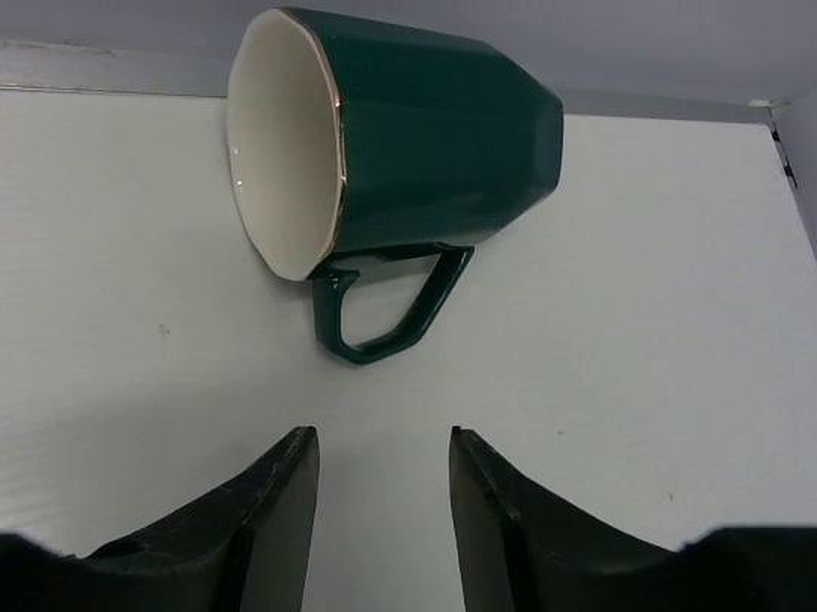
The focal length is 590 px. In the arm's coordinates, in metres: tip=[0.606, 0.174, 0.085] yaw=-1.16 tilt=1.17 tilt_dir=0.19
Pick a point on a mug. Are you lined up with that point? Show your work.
Mug: pixel (388, 141)
Where the gripper would land if it went straight down: (290, 464)
Offset right in the picture ~ 0.003 m
Offset up in the picture ~ 0.087 m
Picture right, in the arm's axes = (cos(yaw), sin(yaw)) = (cos(-1.16), sin(-1.16)) = (0.399, -0.917)
Picture up, in the arm's axes = (-sin(yaw), cos(yaw)) = (0.917, 0.399)
Move = offset right * picture right + offset up * picture up = 0.003 * (0.399, -0.917) + 0.087 * (0.917, 0.399) = (0.081, 0.032) m
Goal = tip + move = (0.606, 0.174) + (0.081, 0.032) = (0.687, 0.206) m
Distance to move = sqrt(0.081**2 + 0.032**2) = 0.087 m
Lined up (within 0.02 m)? 0.087 >= 0.02, so no
